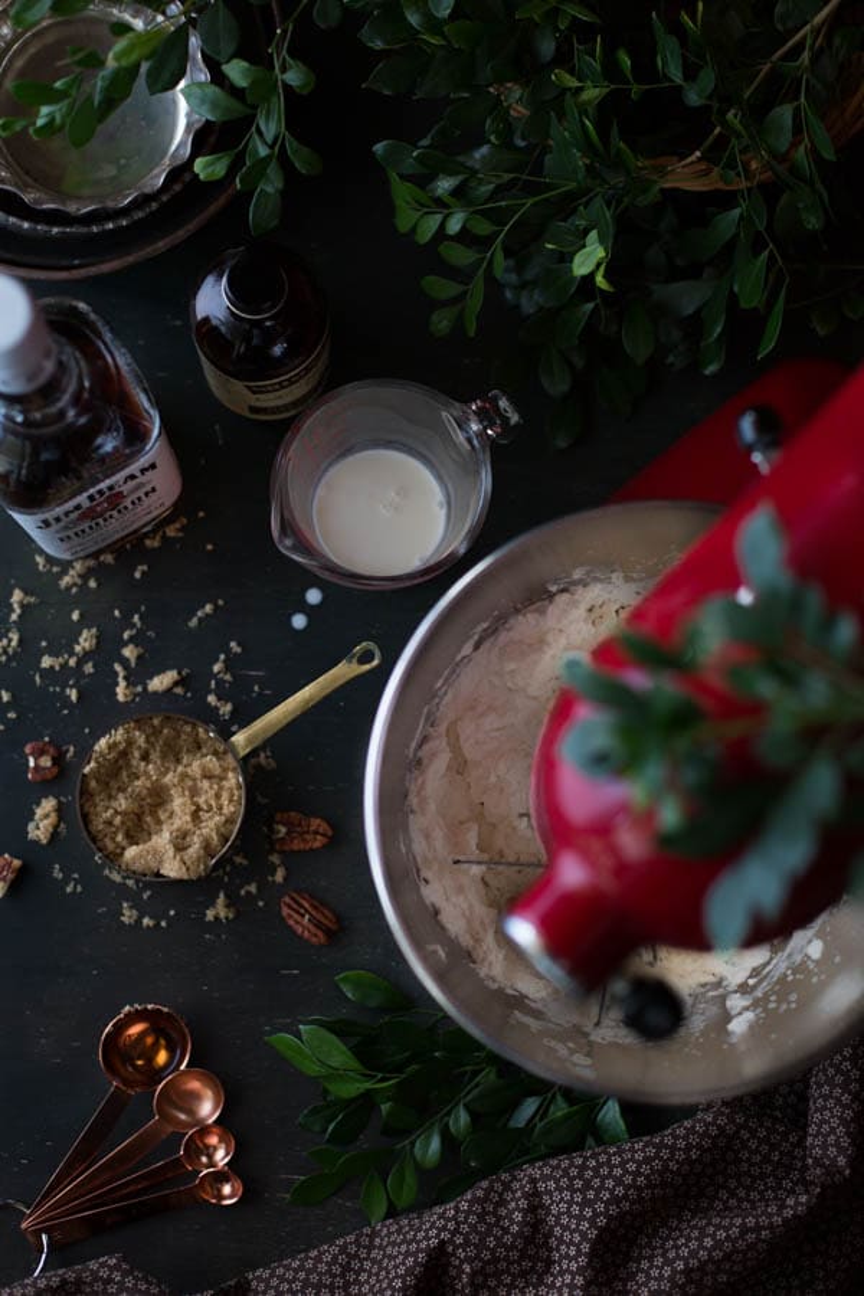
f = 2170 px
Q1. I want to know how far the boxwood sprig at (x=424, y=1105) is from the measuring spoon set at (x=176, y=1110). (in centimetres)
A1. My estimate is 12.4 centimetres.

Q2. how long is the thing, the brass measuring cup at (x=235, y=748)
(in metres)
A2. About 0.167 metres.

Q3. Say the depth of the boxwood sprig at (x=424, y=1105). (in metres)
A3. Maybe 1.010 metres.

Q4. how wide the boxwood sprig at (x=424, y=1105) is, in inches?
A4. roughly 3.7 inches

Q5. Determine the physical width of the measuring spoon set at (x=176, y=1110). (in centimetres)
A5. That'd be about 8.0 centimetres.

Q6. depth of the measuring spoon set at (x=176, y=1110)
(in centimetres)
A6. 104.3 centimetres.

